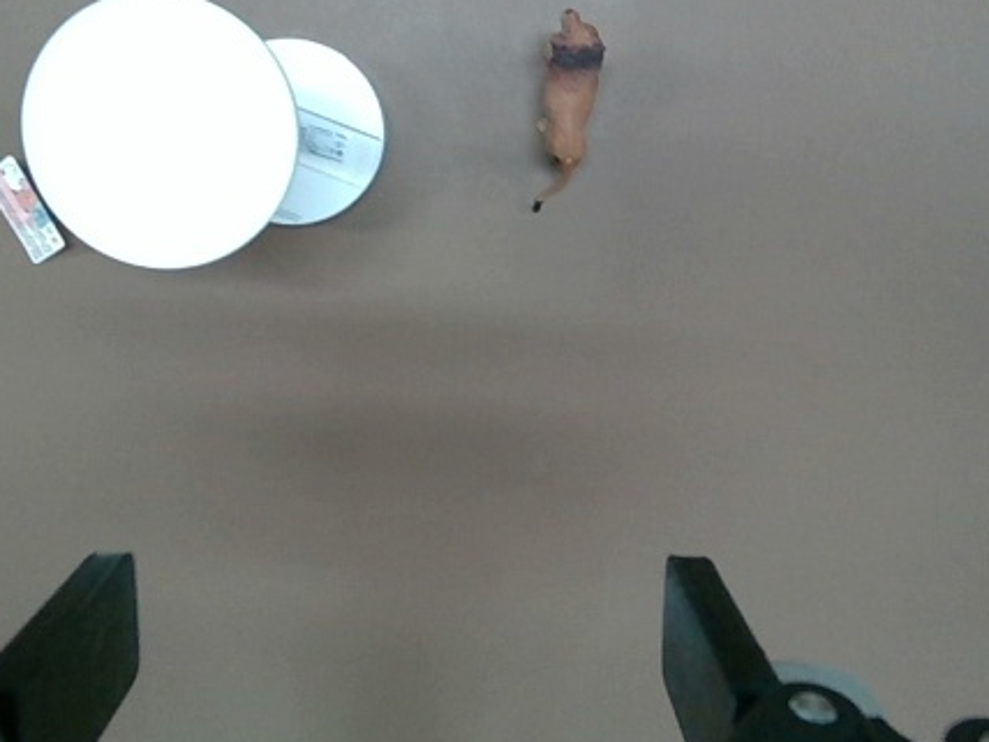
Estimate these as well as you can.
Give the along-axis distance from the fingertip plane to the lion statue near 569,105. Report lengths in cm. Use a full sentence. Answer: Along the gripper's pointing direction, the lion statue near 569,105 lies ahead of the fingertips by 39.4cm.
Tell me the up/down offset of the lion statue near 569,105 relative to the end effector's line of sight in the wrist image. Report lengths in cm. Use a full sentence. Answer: In the eye-in-hand camera, the up/down gap between the gripper's aim and the lion statue near 569,105 is 11.0cm up.
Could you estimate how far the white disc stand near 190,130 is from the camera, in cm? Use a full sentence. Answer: The range from the camera to the white disc stand near 190,130 is 37.8cm.
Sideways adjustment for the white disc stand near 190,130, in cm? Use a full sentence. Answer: Laterally, the white disc stand near 190,130 lies away from the gripper tips by 10.4cm to the left.
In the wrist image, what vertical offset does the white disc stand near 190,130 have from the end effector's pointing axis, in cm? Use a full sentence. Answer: The up/down offset of the white disc stand near 190,130 from the tool axis, in the gripper's frame, is 8.9cm up.
